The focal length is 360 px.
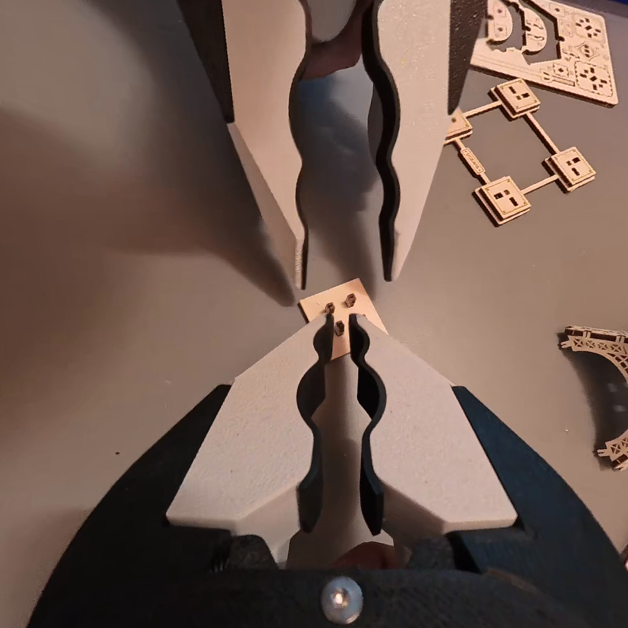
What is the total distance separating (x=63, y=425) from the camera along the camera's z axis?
0.142 metres

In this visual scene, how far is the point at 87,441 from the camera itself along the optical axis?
5.55 inches

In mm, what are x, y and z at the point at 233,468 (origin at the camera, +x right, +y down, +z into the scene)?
(-16, 32, 71)

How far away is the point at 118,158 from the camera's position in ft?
0.623

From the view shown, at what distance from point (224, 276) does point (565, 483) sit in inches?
5.88

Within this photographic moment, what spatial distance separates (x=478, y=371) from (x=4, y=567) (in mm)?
200

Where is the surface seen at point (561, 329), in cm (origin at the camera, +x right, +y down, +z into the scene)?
(13.3, 0.9, 18.1)

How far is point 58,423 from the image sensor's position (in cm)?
14.2

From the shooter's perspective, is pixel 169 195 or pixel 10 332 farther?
pixel 169 195

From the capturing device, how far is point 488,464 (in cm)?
6.8

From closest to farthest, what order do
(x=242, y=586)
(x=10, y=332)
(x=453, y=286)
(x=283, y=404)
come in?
1. (x=242, y=586)
2. (x=283, y=404)
3. (x=10, y=332)
4. (x=453, y=286)

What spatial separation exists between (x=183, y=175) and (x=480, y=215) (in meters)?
0.159

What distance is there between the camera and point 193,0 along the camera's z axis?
11.8 cm

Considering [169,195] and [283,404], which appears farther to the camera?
[169,195]

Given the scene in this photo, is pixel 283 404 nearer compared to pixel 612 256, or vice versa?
pixel 283 404

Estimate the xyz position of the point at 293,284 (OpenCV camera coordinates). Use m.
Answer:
(-0.008, -0.013, 0.175)

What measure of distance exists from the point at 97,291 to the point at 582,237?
258mm

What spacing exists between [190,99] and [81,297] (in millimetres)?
120

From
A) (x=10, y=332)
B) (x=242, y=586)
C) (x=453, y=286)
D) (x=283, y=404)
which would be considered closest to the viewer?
(x=242, y=586)

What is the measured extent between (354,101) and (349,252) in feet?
0.330

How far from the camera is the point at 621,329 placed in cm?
18.5

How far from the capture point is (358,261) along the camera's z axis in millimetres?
184

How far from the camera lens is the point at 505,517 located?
0.058 meters
